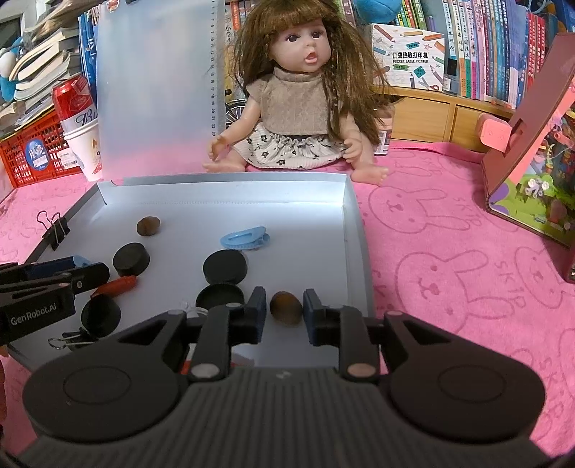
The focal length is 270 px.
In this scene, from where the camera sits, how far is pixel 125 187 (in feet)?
0.893

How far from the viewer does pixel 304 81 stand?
272 millimetres

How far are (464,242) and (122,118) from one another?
0.463 meters

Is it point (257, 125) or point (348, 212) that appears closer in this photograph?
point (348, 212)

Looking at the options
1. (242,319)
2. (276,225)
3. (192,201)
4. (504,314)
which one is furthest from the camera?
(192,201)

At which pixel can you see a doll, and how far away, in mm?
[294, 107], 294 mm

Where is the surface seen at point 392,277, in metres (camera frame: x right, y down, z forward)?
(0.082, 0.036, 0.188)

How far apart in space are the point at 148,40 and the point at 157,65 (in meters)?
0.049

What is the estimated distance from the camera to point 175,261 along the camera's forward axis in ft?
0.681

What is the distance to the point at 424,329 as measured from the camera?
0.073 m

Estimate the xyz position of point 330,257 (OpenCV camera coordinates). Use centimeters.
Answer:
(3.6, 2.1, 20.4)

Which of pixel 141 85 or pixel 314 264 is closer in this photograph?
pixel 314 264

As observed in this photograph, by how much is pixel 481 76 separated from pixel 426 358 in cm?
47.3

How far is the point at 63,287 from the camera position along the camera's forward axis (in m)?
0.117

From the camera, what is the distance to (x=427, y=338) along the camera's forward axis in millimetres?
70

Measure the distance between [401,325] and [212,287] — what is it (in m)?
0.136

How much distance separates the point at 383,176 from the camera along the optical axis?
0.882 ft

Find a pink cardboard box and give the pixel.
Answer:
[532, 162]

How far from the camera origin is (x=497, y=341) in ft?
0.434
